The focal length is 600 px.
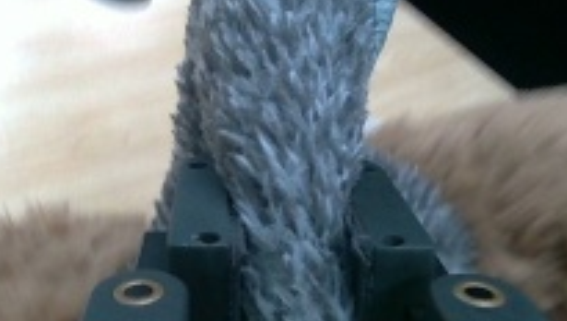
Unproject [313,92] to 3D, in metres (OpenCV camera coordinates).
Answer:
(0.005, -0.011, 0.099)

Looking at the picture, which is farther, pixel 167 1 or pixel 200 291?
pixel 167 1

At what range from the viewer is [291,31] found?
0.336 feet

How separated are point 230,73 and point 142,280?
1.52 inches

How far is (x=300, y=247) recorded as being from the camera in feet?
0.288

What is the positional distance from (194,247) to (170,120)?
25.8cm

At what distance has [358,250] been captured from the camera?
8.7 cm

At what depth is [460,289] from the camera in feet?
0.250

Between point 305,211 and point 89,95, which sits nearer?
point 305,211

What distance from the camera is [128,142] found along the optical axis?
307 mm

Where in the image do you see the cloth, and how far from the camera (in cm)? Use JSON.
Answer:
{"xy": [280, 131], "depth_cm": 9.5}

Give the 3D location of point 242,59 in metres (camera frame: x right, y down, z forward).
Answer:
(-0.007, -0.016, 0.100)

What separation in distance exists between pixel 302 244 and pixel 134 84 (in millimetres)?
275

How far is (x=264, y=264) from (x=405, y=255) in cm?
2.0

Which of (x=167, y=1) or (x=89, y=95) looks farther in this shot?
(x=167, y=1)

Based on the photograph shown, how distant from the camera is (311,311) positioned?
0.083 metres

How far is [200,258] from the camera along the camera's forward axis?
79mm

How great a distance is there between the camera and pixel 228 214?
0.089 metres
